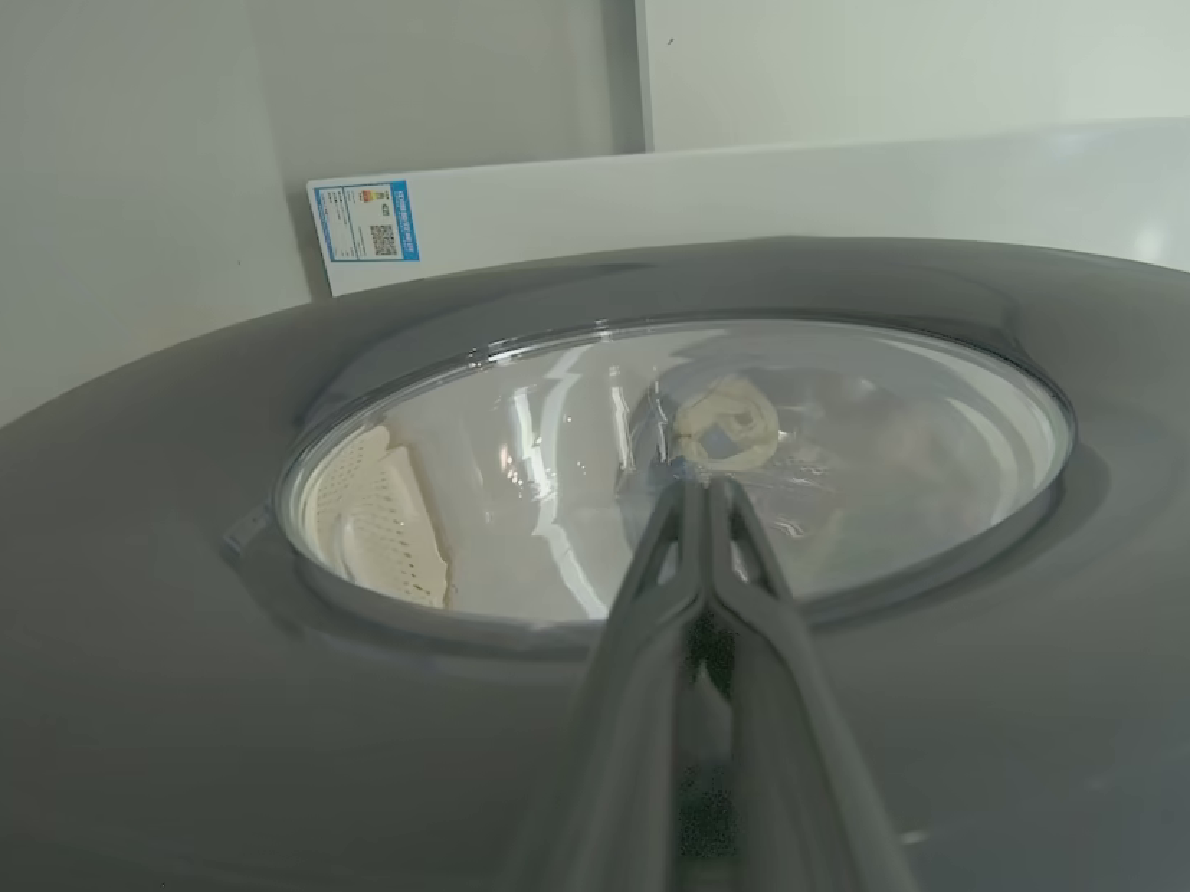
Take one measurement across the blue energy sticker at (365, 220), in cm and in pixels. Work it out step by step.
Real size ≈ 6.4 cm
Opposite edges: (363, 185), (369, 261)
Size in pixels = √((369 − 363)² + (261 − 185)²) = 76 px
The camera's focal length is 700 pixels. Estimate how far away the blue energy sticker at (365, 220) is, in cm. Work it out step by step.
Distance = focal length × real size ÷ size in pixels = 700 × 6.4 ÷ 76 = 58.9 cm
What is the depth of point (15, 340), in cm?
41.5
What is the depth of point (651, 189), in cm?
48.3
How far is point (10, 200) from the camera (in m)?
0.406
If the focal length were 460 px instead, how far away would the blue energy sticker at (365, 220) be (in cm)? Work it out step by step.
Distance = focal length × real size ÷ size in pixels = 460 × 6.4 ÷ 76 = 38.7 cm
